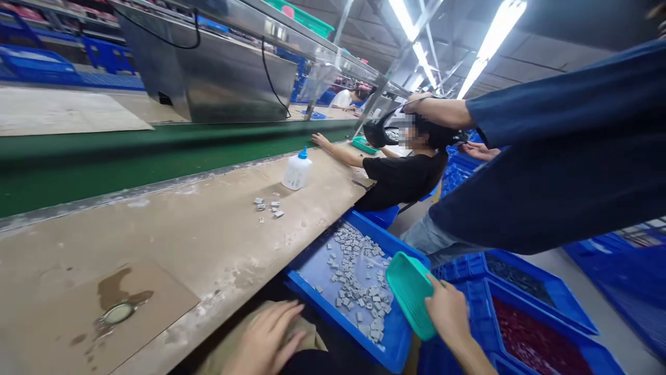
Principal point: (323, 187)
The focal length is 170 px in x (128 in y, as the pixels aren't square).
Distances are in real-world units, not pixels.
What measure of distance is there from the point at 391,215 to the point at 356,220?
1.199ft

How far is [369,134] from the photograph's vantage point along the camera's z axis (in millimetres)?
624

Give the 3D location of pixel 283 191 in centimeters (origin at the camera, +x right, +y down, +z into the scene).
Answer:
(-13.8, 1.9, 57.1)

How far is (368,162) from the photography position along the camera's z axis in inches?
31.01

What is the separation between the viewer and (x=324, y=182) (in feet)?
2.218

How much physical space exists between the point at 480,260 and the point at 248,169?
5.731 feet

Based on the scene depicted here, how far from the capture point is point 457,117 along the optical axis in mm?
440

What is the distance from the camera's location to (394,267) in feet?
1.758

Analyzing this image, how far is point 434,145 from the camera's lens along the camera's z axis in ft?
2.362

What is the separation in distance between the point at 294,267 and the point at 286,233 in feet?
0.742

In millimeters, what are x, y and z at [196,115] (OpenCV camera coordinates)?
(-583, -430, 751)

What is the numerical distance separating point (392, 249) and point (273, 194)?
0.573 metres

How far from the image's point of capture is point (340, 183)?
701mm

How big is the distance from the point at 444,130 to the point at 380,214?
64.1cm

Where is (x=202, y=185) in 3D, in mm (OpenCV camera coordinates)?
(-353, -8, 479)

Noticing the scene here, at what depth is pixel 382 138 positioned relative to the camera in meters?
0.630

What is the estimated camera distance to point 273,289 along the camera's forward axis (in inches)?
28.46

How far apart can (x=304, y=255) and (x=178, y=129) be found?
843 millimetres
